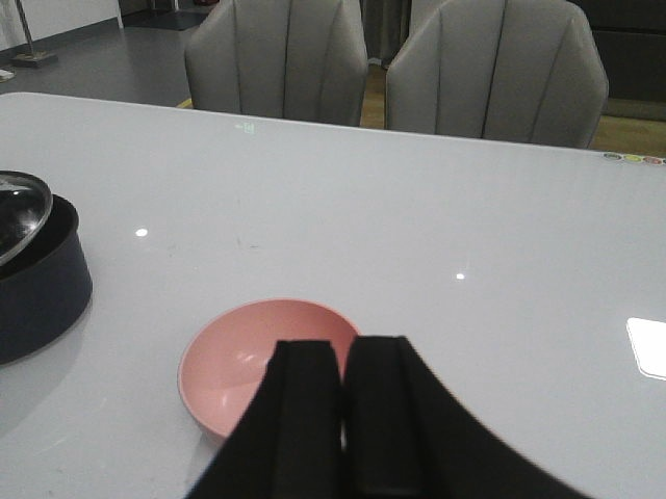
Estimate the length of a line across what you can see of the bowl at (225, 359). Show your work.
Real size ≈ 13.0 cm
Opposite edges: (182, 398), (336, 312)
Size in the image = sqrt((336 - 182)^2 + (398 - 312)^2) = 176 px
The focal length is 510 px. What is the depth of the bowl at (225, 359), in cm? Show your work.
Depth = focal length * real size / size in the image = 510 * 13.0 / 176 = 37.7 cm
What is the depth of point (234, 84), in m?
1.27
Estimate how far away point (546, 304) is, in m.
0.50
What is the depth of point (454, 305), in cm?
50.3
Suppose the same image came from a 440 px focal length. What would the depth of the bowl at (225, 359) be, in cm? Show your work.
Depth = focal length * real size / size in the image = 440 * 13.0 / 176 = 32.5 cm
